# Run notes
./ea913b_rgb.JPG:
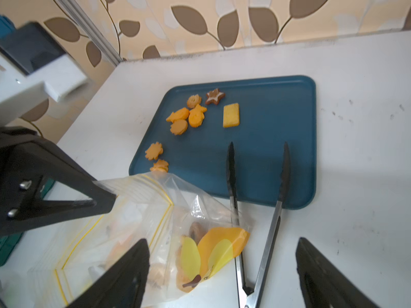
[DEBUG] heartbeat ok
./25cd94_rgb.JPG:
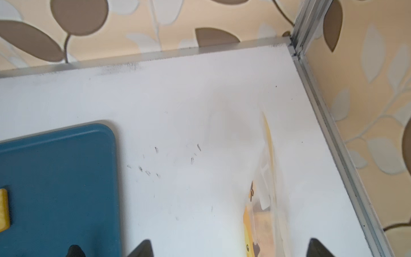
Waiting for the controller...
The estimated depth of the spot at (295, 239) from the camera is 0.258 m.
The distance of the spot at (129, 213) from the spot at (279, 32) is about 0.483 m.
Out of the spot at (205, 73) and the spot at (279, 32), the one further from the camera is the spot at (279, 32).
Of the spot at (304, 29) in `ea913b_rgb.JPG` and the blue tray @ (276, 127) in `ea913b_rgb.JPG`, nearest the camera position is the blue tray @ (276, 127) in `ea913b_rgb.JPG`.
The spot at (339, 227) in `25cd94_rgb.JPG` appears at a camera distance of 0.261 m.
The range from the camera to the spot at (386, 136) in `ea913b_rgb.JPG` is 0.251 m.
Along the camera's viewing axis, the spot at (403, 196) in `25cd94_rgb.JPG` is 0.230 m out.
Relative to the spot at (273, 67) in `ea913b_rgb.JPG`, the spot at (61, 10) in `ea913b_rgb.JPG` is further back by 0.190 m.
